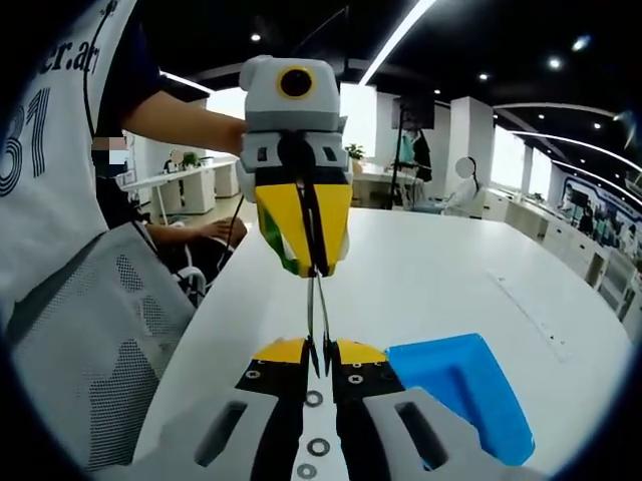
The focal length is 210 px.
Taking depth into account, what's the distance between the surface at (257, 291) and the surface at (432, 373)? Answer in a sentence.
The Euclidean distance from the surface at (257, 291) to the surface at (432, 373) measures 28.0 cm.

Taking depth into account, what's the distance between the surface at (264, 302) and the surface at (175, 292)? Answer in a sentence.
The Euclidean distance from the surface at (264, 302) to the surface at (175, 292) measures 13.8 cm.

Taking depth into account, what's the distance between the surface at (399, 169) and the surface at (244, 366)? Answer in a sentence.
The Euclidean distance from the surface at (399, 169) to the surface at (244, 366) measures 245.8 cm.

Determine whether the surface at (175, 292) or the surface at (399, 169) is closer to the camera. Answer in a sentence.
Between the surface at (399, 169) and the surface at (175, 292), the nearer to the camera turns out to be the surface at (175, 292).

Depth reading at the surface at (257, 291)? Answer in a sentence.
Along the camera's viewing axis, the surface at (257, 291) is 32.6 cm out.

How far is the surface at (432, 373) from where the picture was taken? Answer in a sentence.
Measured from the camera, the surface at (432, 373) is 18.7 cm away.

